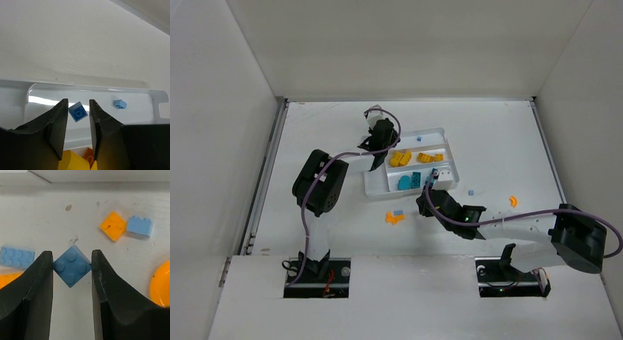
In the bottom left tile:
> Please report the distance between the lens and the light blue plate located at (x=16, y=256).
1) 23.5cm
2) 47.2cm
1
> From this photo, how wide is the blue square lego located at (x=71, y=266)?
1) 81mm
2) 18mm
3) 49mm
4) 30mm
2
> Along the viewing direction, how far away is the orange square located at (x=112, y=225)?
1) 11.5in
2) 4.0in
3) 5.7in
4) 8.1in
4
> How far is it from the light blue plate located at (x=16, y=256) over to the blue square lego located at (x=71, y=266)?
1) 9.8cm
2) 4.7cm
1
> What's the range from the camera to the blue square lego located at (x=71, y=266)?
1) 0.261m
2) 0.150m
2
